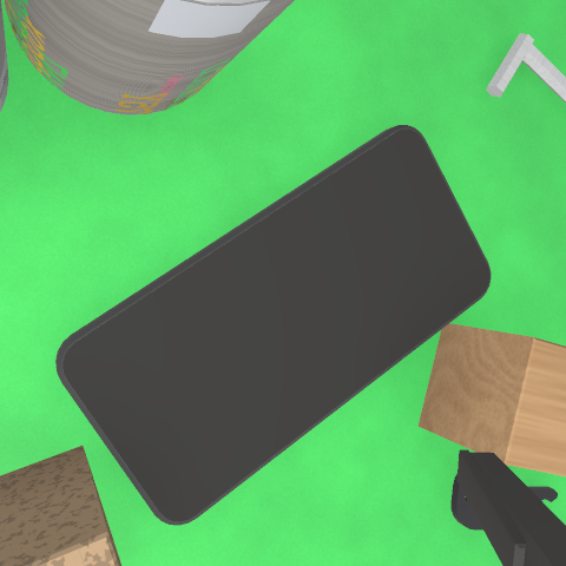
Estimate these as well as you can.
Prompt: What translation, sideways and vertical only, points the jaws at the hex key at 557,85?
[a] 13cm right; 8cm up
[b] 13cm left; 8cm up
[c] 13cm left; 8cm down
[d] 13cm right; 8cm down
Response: [a]

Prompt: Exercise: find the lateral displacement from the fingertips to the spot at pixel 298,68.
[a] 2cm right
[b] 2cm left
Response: [a]

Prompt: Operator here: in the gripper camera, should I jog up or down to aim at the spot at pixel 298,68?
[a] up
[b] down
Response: [a]

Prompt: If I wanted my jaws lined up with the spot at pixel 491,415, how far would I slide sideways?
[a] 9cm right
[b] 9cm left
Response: [a]

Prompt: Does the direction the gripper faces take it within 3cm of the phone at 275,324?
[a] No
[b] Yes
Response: [b]

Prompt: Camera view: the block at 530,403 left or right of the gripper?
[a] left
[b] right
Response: [b]

